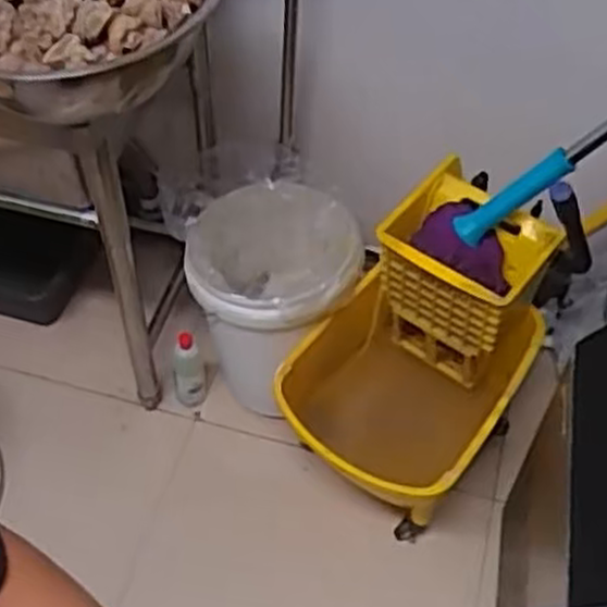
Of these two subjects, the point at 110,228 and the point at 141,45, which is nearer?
the point at 141,45

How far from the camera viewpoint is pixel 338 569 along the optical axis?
1.715 meters

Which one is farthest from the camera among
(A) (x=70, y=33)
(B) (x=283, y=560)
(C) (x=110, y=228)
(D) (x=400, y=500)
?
(B) (x=283, y=560)

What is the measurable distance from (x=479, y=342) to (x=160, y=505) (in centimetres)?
78.4

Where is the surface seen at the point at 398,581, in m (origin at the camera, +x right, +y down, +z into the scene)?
(0.180, 0.528, 1.664)

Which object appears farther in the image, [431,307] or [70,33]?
[431,307]

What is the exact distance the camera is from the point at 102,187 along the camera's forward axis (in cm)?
128.7

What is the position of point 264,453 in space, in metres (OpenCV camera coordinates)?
(-0.080, 0.307, 1.779)

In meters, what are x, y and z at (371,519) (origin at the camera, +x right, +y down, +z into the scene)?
(0.131, 0.418, 1.689)

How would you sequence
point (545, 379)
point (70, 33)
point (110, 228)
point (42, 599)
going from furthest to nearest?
point (545, 379)
point (110, 228)
point (70, 33)
point (42, 599)

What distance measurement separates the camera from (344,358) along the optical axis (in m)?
1.858

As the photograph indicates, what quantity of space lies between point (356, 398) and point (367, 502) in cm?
24.6

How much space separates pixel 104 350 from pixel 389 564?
0.758 meters

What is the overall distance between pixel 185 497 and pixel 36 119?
969 millimetres

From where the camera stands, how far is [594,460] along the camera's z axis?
3.884 feet

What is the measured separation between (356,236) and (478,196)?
31.5 centimetres

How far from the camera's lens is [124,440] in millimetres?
1824

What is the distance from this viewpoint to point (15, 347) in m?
1.901

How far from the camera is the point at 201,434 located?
181.2 cm

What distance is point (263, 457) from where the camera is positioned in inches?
70.06

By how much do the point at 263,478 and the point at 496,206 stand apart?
749 mm

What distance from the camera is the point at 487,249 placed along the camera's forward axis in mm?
1430

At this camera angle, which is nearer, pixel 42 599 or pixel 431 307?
pixel 42 599
